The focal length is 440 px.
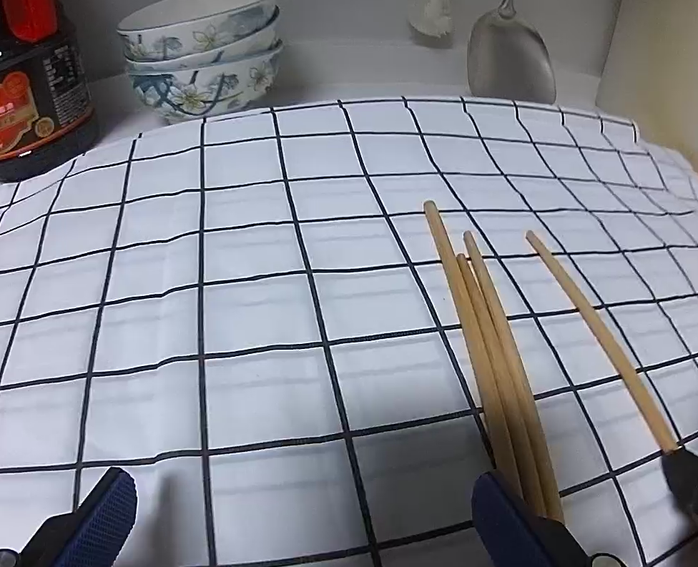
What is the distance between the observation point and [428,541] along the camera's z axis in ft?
0.365

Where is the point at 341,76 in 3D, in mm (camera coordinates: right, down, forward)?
(-3, -198, 384)

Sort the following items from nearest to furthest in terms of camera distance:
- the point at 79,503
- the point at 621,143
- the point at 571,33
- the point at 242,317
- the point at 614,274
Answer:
1. the point at 79,503
2. the point at 242,317
3. the point at 614,274
4. the point at 621,143
5. the point at 571,33

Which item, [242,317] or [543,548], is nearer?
[543,548]

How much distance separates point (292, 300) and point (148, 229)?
9.2cm

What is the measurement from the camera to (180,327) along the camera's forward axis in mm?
162

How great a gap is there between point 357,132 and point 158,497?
235mm

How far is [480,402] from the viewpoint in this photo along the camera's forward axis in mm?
148

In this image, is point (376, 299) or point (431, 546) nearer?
point (431, 546)

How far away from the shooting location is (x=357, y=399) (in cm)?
14.6

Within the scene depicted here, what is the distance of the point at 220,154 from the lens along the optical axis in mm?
247

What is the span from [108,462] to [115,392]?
2.8 centimetres

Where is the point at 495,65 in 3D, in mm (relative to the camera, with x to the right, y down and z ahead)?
(124, -185, 322)

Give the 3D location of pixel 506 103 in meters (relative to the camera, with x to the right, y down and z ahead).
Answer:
(0.126, -0.146, 0.312)

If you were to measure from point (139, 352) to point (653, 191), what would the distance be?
1.245 feet

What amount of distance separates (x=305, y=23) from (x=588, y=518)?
0.408 meters

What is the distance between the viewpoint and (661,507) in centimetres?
11.8

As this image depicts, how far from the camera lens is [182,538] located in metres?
0.104

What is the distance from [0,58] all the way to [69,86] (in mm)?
61

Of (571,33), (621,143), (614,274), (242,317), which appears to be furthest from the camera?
(571,33)

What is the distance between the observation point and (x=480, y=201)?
0.797ft

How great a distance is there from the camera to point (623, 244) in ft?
0.760

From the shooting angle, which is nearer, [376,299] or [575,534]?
[575,534]
